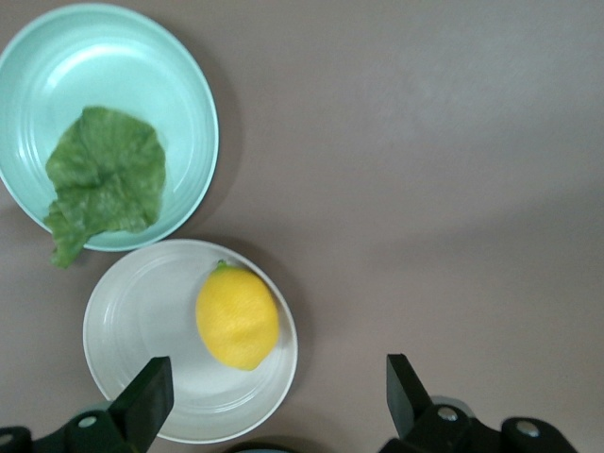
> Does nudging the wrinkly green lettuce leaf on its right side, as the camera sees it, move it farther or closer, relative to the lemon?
farther
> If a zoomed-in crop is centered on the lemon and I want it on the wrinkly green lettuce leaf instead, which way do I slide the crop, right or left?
left
